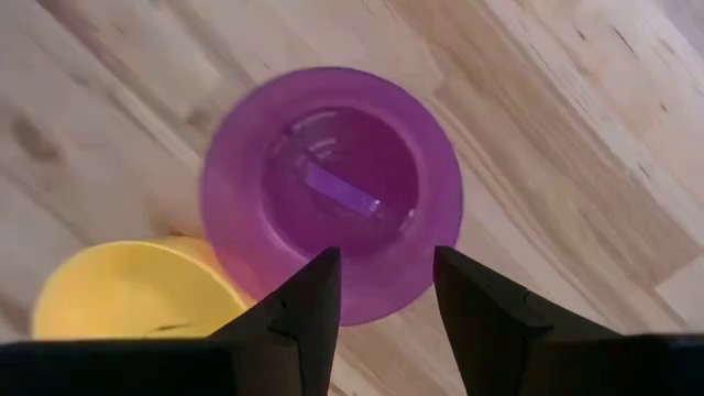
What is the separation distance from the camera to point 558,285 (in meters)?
0.21

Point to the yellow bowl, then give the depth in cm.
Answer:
[121, 292], 21.4 cm

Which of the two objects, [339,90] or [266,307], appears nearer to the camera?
[266,307]

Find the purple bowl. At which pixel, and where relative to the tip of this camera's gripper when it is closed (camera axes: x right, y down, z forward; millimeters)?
(330, 187), offset (-28, -26, 97)

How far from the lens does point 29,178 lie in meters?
0.22

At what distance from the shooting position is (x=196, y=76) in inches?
7.80

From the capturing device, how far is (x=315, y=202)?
8.21 inches

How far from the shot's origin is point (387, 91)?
0.19 m

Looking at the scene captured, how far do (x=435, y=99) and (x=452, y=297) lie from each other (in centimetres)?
13.3

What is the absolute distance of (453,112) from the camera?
195 mm

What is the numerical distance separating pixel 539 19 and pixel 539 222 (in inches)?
4.32

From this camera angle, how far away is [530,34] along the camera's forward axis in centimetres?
18.5

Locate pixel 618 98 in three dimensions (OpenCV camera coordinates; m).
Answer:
(0.138, -0.055, 0.189)

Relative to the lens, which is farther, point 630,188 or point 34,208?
point 34,208

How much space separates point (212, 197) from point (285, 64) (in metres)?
0.09

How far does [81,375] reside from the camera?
0.03m

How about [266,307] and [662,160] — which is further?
[662,160]

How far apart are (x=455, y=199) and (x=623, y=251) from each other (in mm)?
103

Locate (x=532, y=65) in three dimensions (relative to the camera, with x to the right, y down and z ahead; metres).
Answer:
(0.092, -0.072, 0.188)
